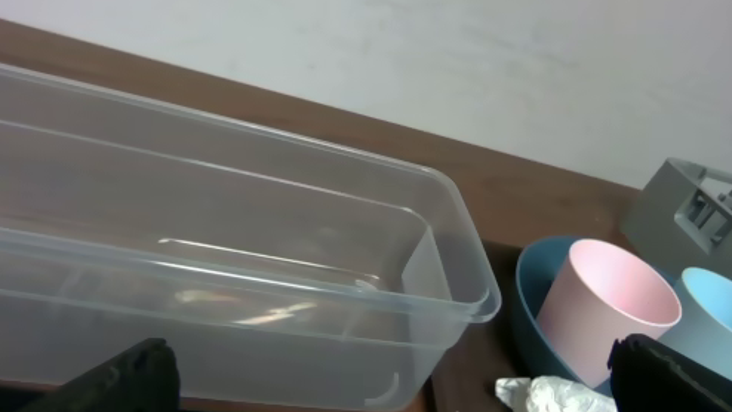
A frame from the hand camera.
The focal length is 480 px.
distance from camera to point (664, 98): 0.619 meters
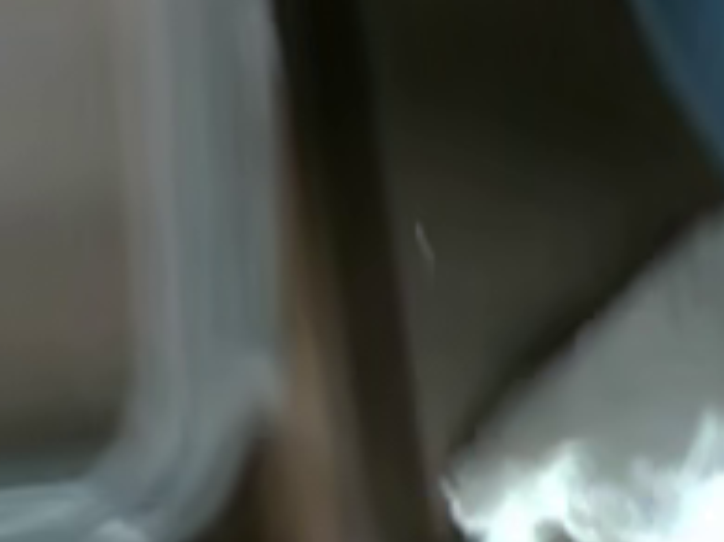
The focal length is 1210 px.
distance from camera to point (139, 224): 0.242 meters
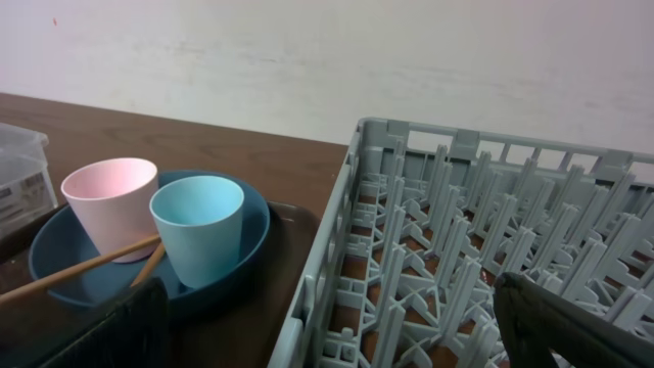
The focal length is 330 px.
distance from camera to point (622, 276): 0.327 meters
